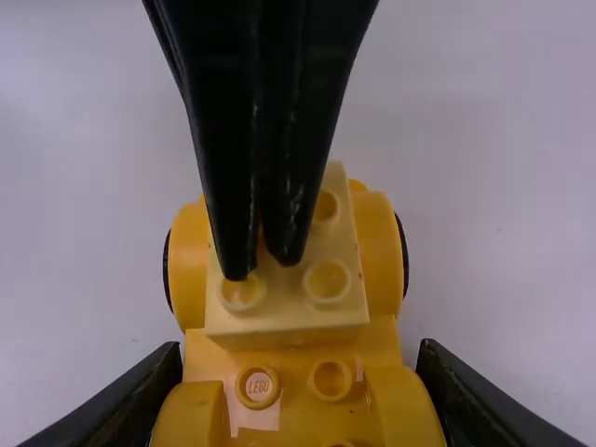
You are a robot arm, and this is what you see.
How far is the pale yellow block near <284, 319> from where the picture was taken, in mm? about 73 millimetres
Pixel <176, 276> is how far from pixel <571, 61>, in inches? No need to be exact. about 7 inches
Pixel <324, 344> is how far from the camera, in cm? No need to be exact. about 8 centimetres
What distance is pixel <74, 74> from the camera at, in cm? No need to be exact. about 16 centimetres
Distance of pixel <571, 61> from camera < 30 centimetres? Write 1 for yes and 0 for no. 1
